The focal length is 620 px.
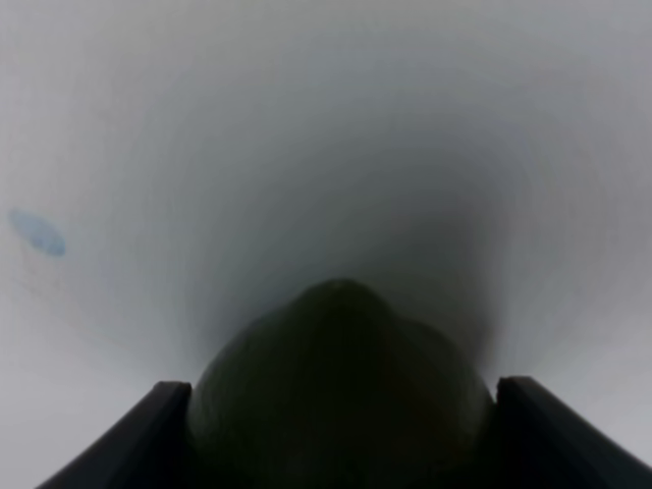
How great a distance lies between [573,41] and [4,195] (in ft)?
0.35

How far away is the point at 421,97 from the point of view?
0.11 m

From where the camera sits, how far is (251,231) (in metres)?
0.12

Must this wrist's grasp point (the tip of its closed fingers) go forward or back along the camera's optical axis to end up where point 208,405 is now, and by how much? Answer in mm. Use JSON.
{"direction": "back", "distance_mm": 21}

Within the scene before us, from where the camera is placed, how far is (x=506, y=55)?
104mm

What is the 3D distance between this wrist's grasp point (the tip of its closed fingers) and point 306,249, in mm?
31

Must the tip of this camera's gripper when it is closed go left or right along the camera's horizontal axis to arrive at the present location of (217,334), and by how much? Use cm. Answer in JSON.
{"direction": "left", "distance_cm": 2.9}

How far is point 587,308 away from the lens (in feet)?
0.44

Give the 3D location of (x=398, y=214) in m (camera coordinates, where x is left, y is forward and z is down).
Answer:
(-0.013, 0.120, -0.007)

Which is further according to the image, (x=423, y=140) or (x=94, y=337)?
(x=94, y=337)

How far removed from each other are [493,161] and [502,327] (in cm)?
4.0

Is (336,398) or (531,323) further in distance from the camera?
(531,323)

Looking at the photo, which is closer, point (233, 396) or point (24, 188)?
point (233, 396)

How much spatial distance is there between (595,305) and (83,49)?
111mm

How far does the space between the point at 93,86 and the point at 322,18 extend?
0.136ft

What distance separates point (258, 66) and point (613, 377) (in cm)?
10.5

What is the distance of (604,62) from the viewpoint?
0.340 ft

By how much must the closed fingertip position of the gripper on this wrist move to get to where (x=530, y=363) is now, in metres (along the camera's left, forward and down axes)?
(-0.042, 0.017, -0.004)

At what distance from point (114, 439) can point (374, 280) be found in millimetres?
60

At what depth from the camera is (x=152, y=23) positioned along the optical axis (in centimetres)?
10.2

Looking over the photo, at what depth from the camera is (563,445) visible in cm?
8.7

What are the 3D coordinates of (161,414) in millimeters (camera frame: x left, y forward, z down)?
(27, 98, 26)

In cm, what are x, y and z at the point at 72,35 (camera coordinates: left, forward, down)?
(4.3, 10.3, -3.5)

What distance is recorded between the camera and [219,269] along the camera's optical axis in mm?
127

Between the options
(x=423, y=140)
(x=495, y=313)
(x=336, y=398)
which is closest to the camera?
(x=336, y=398)

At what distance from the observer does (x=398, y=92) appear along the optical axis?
0.352 feet

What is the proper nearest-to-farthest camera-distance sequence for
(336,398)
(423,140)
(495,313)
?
(336,398), (423,140), (495,313)
